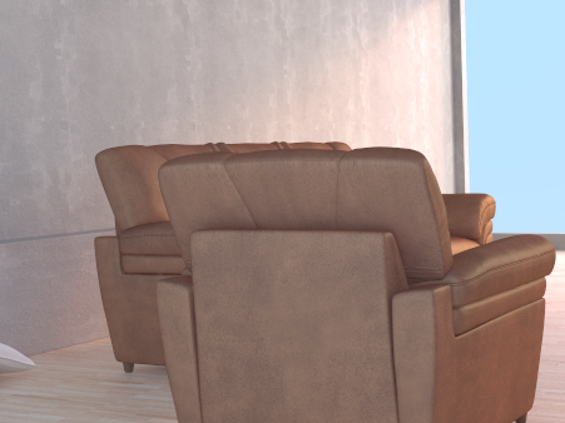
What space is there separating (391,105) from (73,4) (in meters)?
3.55

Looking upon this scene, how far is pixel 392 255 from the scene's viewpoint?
9.44ft

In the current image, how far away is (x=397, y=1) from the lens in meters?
8.85

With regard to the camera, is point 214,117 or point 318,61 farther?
point 318,61

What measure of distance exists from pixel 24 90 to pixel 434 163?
468 centimetres

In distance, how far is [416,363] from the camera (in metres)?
2.83

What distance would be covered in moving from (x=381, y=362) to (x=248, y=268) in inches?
18.0

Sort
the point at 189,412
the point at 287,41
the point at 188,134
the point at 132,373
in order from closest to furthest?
the point at 189,412
the point at 132,373
the point at 188,134
the point at 287,41

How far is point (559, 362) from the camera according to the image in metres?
4.56

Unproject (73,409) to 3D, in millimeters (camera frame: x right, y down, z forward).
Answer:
(-752, 719, 4129)

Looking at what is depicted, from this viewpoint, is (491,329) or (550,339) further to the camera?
(550,339)

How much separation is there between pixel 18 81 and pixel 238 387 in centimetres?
282

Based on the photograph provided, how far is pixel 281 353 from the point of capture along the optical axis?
305cm

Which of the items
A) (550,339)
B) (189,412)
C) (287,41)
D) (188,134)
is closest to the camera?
(189,412)

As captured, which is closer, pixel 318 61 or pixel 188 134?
pixel 188 134

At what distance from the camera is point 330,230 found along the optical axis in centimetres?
293

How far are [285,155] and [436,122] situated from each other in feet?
21.8

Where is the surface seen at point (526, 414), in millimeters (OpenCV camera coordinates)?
(796, 665, 3573)

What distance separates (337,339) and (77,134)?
10.4ft

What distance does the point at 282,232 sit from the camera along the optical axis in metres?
3.00

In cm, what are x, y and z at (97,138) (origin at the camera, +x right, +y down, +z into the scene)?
(-96, -38, 593)

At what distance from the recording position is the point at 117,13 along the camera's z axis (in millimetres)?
6056

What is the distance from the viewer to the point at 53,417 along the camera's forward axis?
4.02 m
